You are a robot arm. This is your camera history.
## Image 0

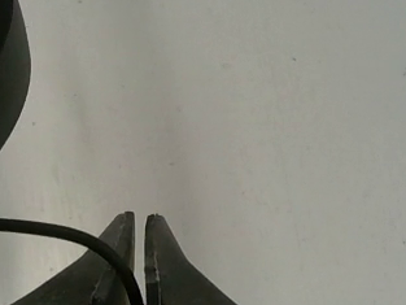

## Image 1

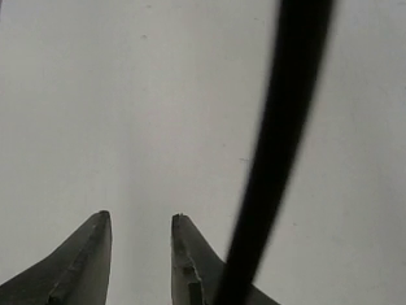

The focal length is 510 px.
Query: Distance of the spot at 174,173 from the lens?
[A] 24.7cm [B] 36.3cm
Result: B
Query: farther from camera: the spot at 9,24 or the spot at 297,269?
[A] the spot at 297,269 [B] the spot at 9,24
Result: B
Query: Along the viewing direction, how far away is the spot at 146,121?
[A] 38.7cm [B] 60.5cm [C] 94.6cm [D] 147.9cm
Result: A
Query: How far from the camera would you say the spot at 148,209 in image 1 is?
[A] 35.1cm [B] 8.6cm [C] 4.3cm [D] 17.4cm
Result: A
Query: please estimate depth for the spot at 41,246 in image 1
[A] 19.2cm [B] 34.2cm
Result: B
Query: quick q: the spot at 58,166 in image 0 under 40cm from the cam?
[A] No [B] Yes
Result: B
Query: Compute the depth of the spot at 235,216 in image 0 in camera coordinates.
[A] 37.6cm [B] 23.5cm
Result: A
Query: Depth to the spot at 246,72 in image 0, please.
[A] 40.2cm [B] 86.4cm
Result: A
